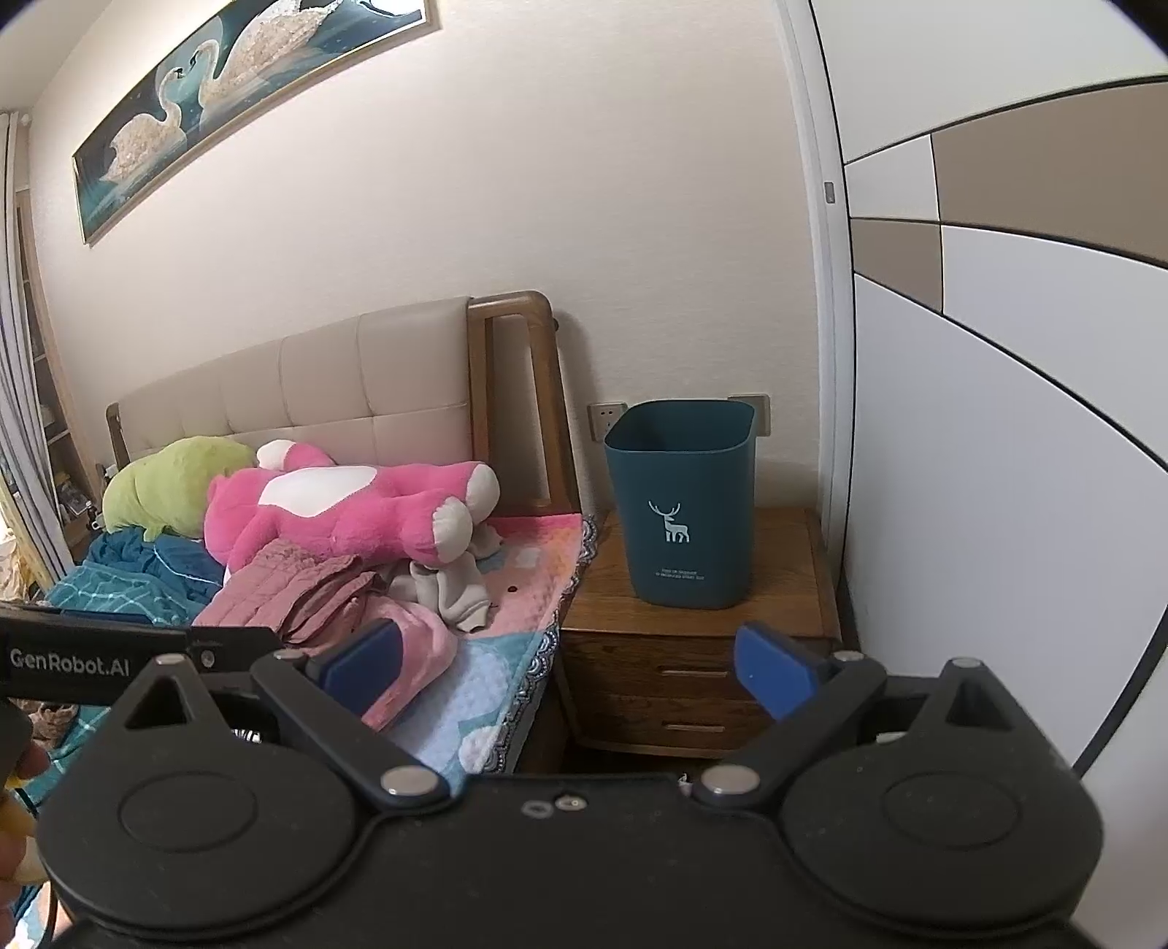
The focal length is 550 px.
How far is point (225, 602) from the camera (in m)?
0.65
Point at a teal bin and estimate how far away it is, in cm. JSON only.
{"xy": [679, 456], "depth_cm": 64.4}
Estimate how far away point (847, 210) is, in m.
0.68
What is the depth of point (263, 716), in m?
0.07
